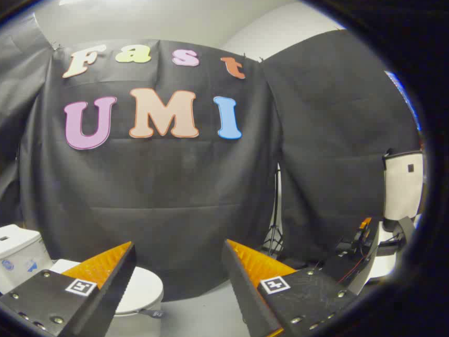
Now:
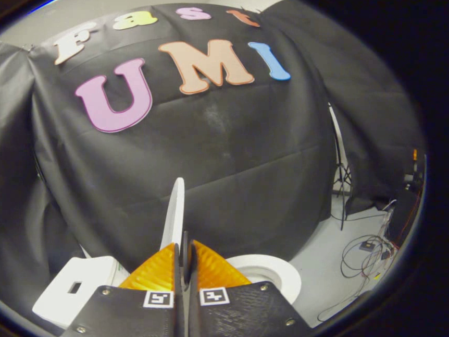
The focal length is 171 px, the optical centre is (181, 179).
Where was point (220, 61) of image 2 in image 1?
[174, 113]
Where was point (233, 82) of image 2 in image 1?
[176, 134]
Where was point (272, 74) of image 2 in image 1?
[221, 132]
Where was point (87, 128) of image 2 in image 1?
[61, 138]
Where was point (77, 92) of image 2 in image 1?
[65, 108]
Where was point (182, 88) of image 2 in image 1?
[131, 131]
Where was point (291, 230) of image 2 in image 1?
[195, 270]
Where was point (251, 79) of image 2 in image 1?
[195, 134]
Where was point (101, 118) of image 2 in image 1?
[72, 135]
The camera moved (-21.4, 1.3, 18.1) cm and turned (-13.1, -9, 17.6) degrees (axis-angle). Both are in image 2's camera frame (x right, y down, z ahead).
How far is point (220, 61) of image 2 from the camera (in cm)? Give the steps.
In image 1: (174, 113)
Lens distortion: too large to triangulate
Estimated depth ≈ 54.6 cm
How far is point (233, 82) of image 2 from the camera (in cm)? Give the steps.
In image 1: (176, 134)
Lens distortion: too large to triangulate
Estimated depth ≈ 57.8 cm
